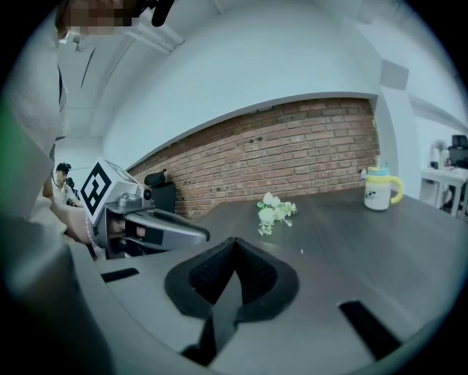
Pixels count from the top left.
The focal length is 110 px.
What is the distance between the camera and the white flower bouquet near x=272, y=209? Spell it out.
Seventeen inches.

